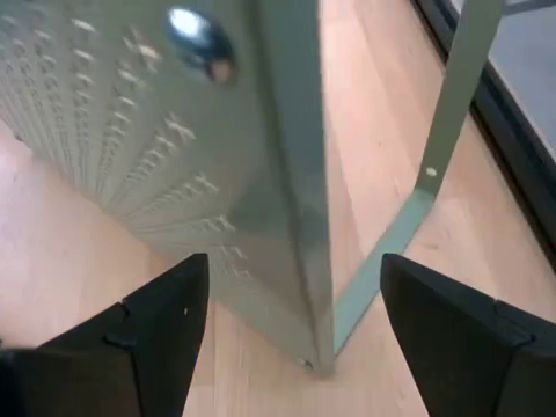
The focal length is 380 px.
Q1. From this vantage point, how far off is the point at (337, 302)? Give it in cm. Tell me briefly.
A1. In camera coordinates, the point at (337, 302) has a depth of 22.1 centimetres.

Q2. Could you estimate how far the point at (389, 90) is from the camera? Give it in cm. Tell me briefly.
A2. In this image, the depth of the point at (389, 90) is roughly 31.0 centimetres.

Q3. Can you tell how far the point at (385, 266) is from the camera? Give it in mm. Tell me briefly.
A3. Measured from the camera, the point at (385, 266) is 106 millimetres away.

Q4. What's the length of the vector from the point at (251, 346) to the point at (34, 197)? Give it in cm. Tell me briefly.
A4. Measured point to point, the point at (251, 346) and the point at (34, 197) are 22.8 centimetres apart.

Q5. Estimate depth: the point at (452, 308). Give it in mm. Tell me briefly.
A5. The z-distance from the camera to the point at (452, 308) is 74 millimetres.

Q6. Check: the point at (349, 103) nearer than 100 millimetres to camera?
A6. No.

